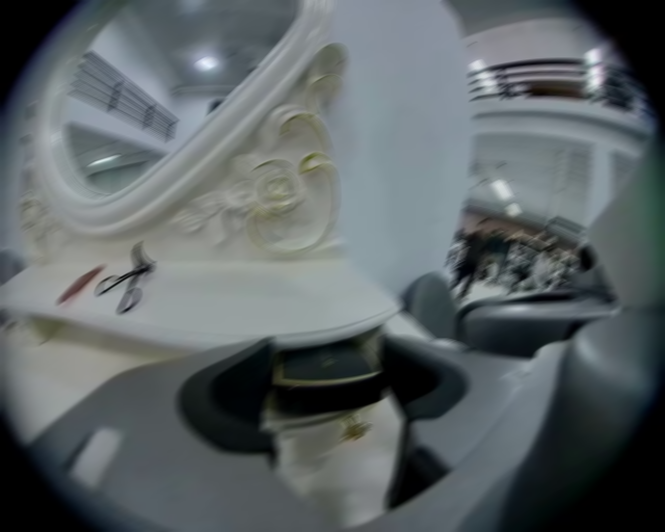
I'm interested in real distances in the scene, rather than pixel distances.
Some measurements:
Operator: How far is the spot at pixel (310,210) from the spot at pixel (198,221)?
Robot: 0.146 m
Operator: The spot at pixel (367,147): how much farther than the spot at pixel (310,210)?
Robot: 0.033 m
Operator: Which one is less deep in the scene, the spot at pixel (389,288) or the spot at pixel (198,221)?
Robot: The spot at pixel (198,221)
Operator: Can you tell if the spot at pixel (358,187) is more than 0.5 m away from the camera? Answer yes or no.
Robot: No
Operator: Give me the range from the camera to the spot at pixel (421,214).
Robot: 0.357 m
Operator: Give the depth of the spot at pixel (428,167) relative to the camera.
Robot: 0.314 m
